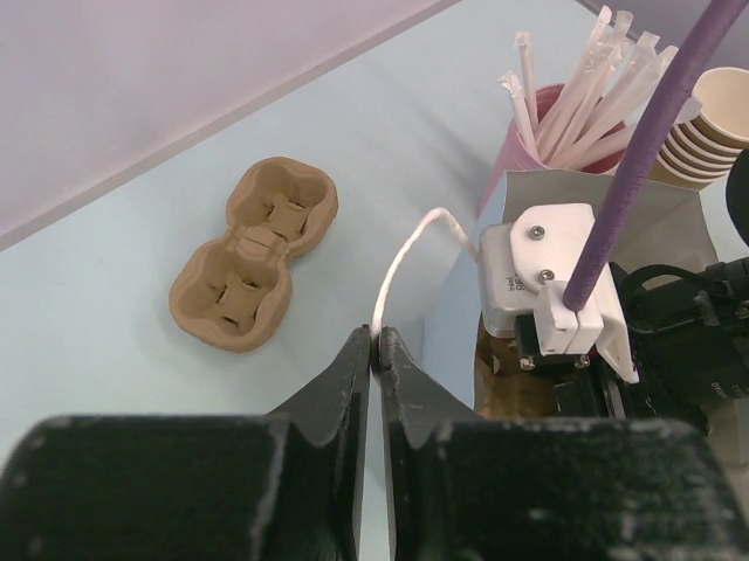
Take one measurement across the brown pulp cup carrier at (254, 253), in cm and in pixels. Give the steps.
Actual size: about 21.2 cm
Edges: (204, 342), (305, 165)
Size in the image = sqrt((305 - 204)^2 + (342 - 165)^2) = 204 px
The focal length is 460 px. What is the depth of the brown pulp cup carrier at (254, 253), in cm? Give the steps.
Depth = focal length * actual size / size in the image = 460 * 21.2 / 204 = 47.8 cm
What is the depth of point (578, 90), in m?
0.41
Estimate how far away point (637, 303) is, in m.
0.22
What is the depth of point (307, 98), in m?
0.62
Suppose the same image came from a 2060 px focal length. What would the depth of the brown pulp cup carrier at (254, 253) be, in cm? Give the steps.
Depth = focal length * actual size / size in the image = 2060 * 21.2 / 204 = 214.1 cm
